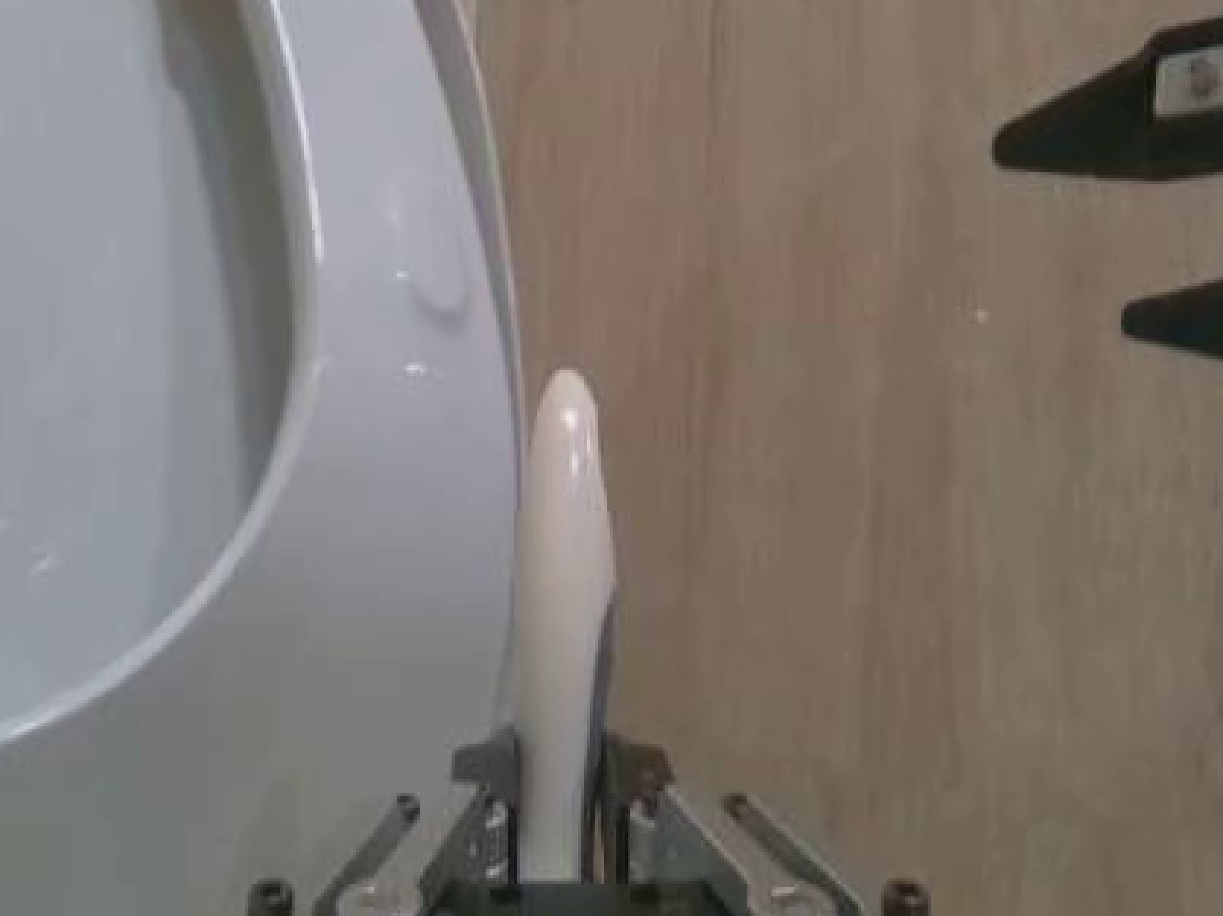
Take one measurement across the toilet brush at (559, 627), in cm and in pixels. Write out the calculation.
Physical size ≈ 2.1 cm
Endpoints: (516, 625), (615, 630)
Size in pixels = √((615 − 516)² + (630 − 625)²) = 99 px
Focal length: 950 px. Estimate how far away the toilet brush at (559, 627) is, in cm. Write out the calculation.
Distance = focal length × physical size / size in pixels = 950 × 2.1 / 99 = 20.2 cm
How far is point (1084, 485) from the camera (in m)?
0.494
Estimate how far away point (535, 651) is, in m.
0.201
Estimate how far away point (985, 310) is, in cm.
53.9
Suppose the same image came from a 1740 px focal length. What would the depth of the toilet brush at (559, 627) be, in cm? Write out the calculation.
Distance = focal length × physical size / size in pixels = 1740 × 2.1 / 99 = 36.9 cm
